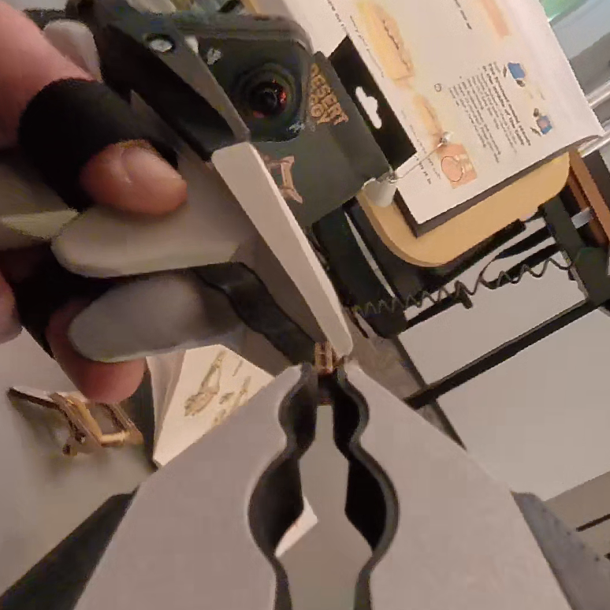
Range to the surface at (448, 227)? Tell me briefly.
I'd estimate 54.2 centimetres.

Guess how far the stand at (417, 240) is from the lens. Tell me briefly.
I'd estimate 52.4 centimetres.

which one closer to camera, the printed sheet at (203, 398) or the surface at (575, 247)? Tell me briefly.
It looks like the printed sheet at (203, 398) is nearer.

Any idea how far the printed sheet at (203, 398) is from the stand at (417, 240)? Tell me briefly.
23.3 centimetres or so.

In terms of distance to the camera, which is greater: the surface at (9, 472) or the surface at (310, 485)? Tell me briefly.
I'd go with the surface at (310, 485).

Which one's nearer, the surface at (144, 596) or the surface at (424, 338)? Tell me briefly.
That's the surface at (144, 596).

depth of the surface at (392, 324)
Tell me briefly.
I'd estimate 221.6 centimetres.

